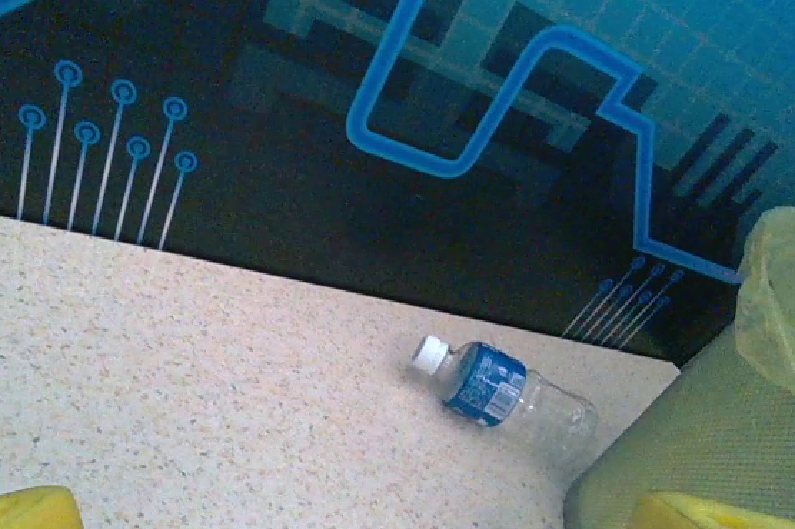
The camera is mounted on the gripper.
[request] Holding the camera still, in which sideways direction must the bin seen at 731,431 be moved to be centred in the image?
[reply] left
[request] Is the blue-labelled bottle seen at 502,393 positioned right of where the gripper is?
[reply] Yes
